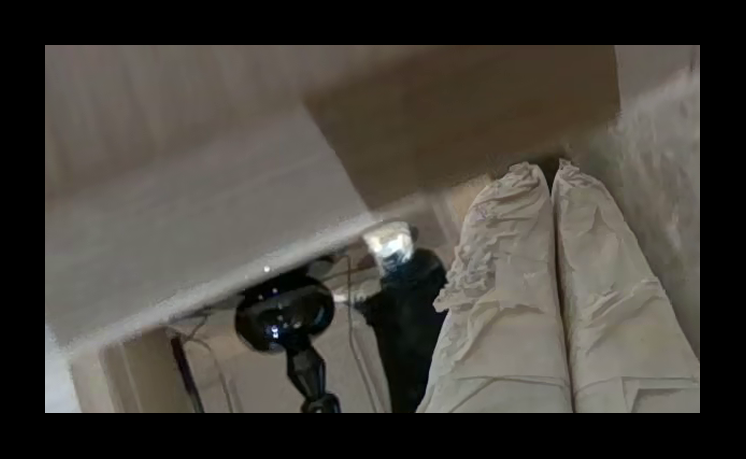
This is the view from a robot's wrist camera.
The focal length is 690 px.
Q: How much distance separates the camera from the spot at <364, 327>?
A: 1.89 m
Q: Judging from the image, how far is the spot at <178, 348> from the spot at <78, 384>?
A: 0.42 m
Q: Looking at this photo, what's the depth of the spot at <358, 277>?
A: 1.97 m
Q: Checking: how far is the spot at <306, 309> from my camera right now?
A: 1.57 m
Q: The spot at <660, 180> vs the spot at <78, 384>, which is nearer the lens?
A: the spot at <660, 180>
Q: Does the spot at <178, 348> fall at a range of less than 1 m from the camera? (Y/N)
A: N
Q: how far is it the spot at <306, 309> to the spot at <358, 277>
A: 0.42 m
